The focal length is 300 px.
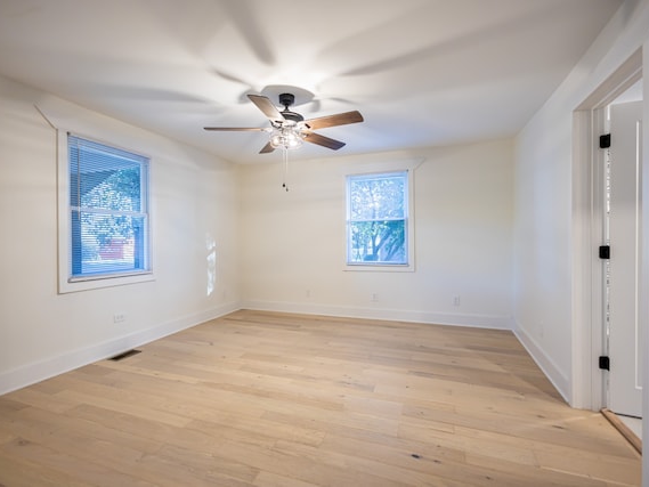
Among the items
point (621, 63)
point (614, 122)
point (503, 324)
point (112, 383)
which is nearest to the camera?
point (621, 63)

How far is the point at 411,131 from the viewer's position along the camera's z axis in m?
3.62

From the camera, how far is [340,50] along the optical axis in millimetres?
2016

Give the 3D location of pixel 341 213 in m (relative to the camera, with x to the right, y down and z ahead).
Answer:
(0.26, -0.47, 4.72)

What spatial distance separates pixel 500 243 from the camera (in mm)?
4082

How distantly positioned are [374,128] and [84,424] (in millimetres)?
3647

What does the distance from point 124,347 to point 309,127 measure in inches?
121

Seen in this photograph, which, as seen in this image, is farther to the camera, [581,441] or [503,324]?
[503,324]

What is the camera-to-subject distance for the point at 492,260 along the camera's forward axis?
4.12m

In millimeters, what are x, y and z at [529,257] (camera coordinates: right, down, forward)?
(2198, 145, 3306)

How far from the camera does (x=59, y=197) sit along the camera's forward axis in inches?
106

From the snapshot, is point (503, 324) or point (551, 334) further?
point (503, 324)

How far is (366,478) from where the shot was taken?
152 cm

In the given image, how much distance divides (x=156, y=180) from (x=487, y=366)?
4.17 metres

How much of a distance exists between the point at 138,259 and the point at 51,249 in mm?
942

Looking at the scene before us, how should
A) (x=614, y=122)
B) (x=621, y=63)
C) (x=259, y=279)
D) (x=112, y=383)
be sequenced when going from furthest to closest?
(x=259, y=279)
(x=112, y=383)
(x=614, y=122)
(x=621, y=63)

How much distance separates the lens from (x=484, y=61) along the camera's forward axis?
2.18 meters

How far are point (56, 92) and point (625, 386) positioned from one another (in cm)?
496

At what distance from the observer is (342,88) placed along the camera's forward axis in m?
2.53

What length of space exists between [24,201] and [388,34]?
3115 mm

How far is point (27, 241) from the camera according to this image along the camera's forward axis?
247cm

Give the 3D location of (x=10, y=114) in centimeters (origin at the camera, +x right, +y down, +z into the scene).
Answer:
(-255, -105, 235)

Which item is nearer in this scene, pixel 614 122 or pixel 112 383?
pixel 614 122
